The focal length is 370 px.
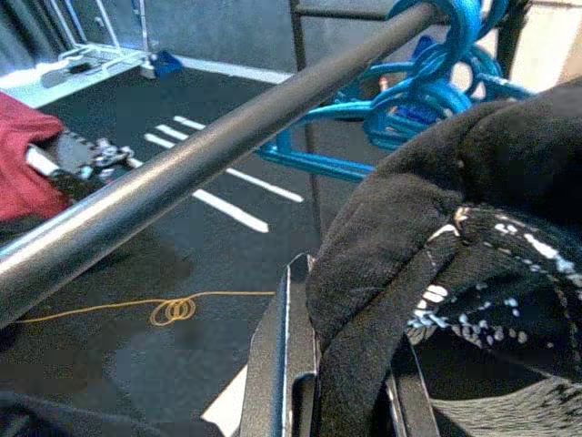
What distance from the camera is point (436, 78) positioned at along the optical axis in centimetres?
28.9

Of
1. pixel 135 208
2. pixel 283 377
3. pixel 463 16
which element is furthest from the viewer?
pixel 463 16

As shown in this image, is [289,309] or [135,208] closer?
[289,309]

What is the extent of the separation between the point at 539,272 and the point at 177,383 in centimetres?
101.8

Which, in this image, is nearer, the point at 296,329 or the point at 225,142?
the point at 296,329

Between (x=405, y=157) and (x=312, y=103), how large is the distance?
12.4 centimetres

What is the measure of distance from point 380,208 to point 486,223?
19mm

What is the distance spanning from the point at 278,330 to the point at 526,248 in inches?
1.87

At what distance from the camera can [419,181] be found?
7.3 centimetres

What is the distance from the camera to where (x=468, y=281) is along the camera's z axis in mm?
67

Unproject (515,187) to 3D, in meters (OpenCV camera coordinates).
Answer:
(0.041, -0.005, 0.068)

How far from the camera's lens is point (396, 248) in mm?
66

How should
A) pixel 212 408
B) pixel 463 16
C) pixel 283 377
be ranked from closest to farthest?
1. pixel 283 377
2. pixel 463 16
3. pixel 212 408

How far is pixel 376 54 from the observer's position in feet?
0.710

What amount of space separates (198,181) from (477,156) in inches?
4.42

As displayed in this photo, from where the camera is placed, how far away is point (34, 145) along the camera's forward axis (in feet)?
3.534

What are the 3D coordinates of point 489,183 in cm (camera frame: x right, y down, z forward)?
(3.8, -0.6, 7.0)

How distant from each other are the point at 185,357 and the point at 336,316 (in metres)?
1.040

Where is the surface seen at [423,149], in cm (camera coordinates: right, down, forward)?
(2.6, -1.3, 7.4)

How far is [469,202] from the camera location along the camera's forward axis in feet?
0.232

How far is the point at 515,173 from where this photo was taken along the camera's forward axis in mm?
67

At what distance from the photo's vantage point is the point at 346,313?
6.6 cm

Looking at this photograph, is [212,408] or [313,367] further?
[212,408]
